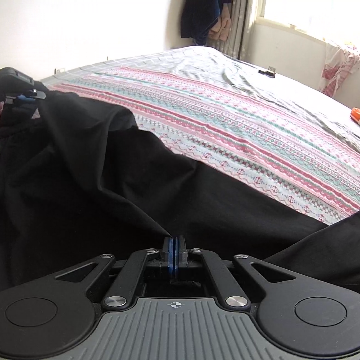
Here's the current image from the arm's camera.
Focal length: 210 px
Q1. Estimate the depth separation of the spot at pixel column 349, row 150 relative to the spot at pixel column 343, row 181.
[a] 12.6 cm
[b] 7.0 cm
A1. [a]

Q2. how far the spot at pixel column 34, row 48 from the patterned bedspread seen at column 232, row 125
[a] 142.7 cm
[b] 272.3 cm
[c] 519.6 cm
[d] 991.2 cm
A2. [a]

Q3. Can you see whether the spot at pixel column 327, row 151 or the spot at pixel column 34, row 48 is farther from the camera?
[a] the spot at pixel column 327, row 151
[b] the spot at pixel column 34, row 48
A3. [b]

